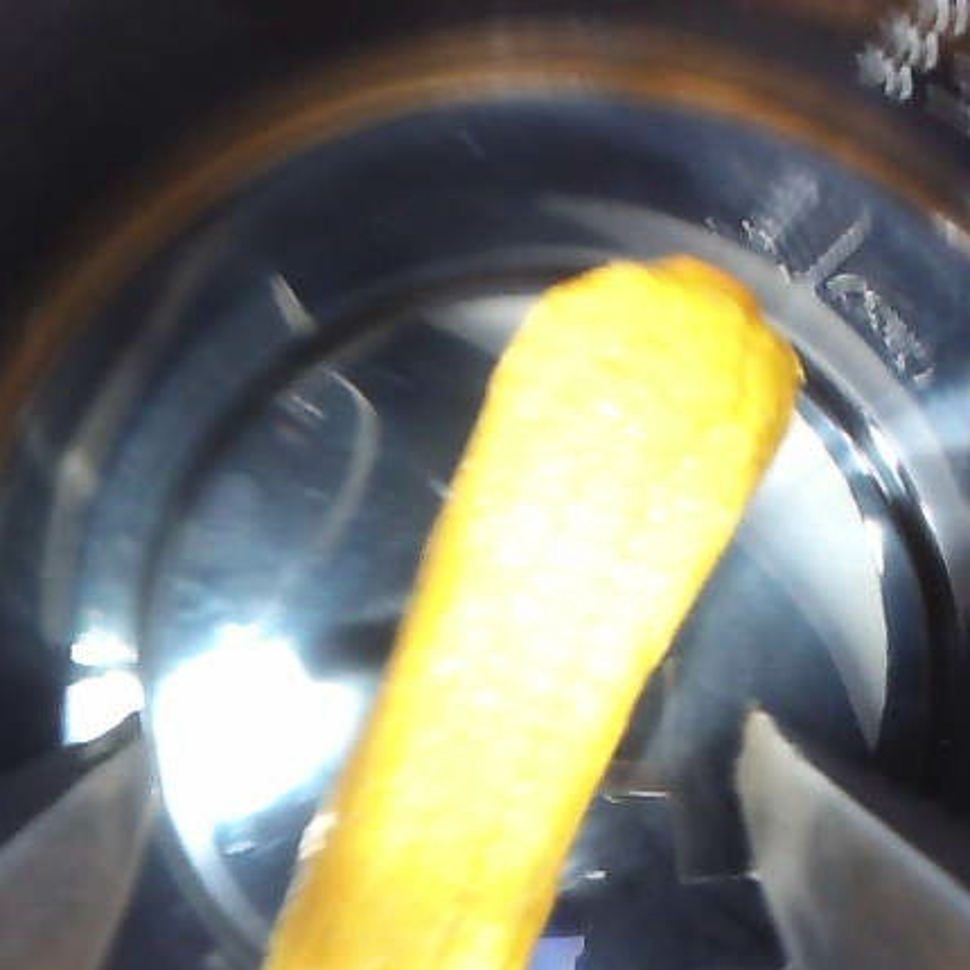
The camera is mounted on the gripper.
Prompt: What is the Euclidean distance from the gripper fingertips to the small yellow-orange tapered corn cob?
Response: Distance is 2.1 centimetres.

